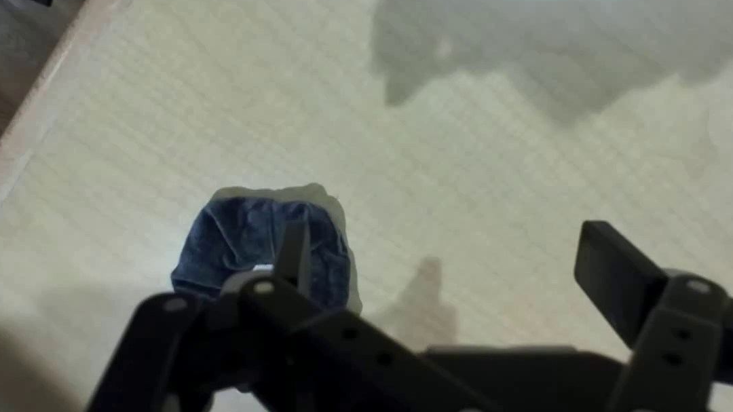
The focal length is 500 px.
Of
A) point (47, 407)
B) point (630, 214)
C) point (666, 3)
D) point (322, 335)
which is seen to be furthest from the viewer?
point (47, 407)

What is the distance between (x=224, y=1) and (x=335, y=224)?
12.0 cm

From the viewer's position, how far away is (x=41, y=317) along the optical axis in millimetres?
274

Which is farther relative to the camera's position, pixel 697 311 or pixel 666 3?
pixel 666 3

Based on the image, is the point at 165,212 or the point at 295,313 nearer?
the point at 295,313

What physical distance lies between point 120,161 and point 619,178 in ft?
0.824

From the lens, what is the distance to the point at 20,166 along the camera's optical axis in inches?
9.97

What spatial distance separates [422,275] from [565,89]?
11.6 centimetres

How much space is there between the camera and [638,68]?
23.6cm

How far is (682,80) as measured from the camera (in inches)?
9.35

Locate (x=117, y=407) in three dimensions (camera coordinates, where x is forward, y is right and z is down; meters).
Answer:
(0.080, -0.040, 0.032)

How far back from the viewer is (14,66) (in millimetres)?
995

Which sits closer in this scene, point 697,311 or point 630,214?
point 697,311

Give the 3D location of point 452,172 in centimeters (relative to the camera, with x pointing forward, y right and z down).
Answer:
(25.0, 4.3, -1.7)

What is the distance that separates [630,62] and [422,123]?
101 millimetres

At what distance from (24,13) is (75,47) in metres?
0.955

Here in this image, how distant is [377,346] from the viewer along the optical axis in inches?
3.51

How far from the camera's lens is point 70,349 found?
279 millimetres

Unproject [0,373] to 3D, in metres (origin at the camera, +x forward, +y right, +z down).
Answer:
(0.284, -0.211, 0.096)

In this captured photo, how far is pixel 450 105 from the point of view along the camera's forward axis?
0.241 meters

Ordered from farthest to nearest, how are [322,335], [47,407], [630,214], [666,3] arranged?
[47,407] → [630,214] → [666,3] → [322,335]

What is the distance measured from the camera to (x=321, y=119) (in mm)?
244

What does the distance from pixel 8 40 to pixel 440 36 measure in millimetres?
1094
